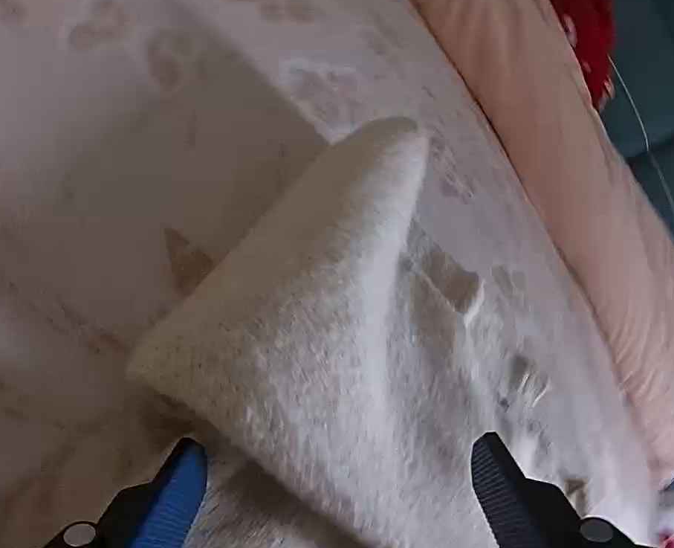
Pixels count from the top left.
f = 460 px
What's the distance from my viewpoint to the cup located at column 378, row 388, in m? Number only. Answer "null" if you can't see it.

null

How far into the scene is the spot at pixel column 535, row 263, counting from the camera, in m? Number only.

0.535

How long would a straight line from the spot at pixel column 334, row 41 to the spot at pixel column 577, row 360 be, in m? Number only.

0.511

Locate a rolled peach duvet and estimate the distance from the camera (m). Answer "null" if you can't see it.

column 547, row 134, 0.635 metres

